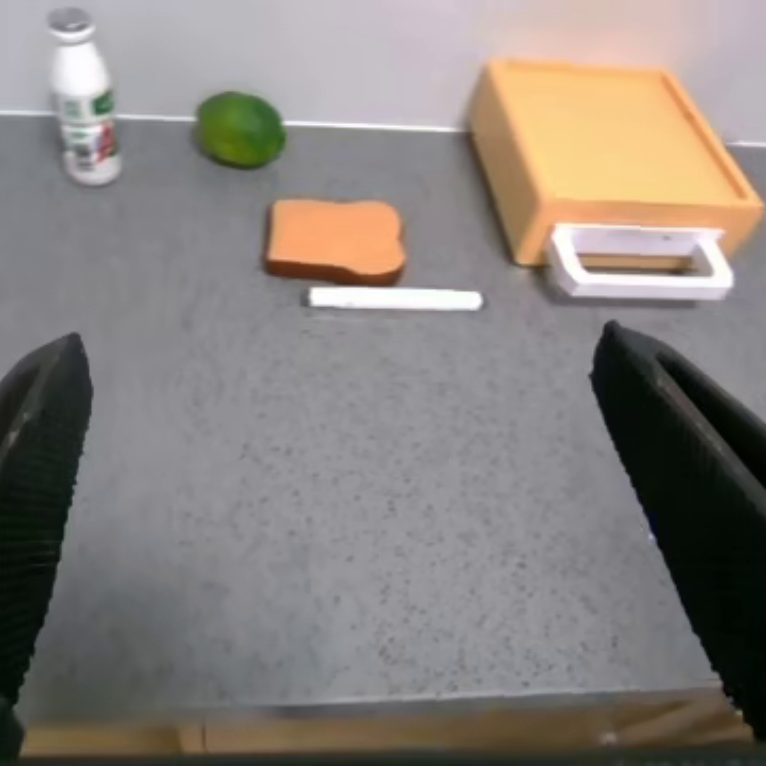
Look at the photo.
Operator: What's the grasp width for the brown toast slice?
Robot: About 11.1 centimetres
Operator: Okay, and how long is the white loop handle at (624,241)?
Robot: About 15.0 centimetres
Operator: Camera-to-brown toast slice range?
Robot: About 58.5 centimetres
